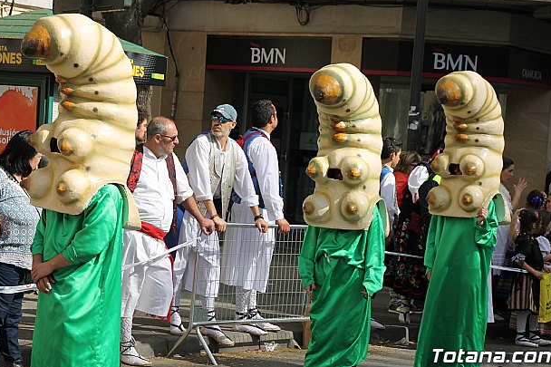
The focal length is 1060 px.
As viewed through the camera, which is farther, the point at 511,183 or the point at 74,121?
the point at 511,183

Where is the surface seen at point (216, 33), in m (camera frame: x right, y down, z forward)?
(-1.00, -2.53, 17.83)

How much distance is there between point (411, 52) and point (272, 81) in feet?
9.79

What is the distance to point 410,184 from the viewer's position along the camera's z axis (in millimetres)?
10909

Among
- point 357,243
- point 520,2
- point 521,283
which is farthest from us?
point 520,2

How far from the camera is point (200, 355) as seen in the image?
346 inches

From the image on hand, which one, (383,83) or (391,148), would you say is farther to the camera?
(383,83)

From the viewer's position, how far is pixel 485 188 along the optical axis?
799cm

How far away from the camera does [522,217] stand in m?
10.6

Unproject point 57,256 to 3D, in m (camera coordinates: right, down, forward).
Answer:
(-1.20, 0.41, 5.85)

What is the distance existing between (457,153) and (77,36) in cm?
337

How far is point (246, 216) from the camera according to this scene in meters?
9.42

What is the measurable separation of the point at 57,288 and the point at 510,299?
19.2ft

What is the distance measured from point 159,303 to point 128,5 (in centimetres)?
229

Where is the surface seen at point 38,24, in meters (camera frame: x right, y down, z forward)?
(-1.31, -0.88, 5.85)

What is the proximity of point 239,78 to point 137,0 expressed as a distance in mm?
5793

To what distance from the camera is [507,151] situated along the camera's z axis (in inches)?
709

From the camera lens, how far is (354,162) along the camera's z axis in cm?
731

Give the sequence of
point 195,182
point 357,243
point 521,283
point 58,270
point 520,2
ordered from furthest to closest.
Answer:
point 520,2, point 521,283, point 195,182, point 357,243, point 58,270

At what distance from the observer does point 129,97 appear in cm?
622

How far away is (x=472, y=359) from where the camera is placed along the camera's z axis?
7.86 metres

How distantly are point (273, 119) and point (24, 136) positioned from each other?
2.80 m

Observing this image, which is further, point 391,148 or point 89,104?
point 391,148
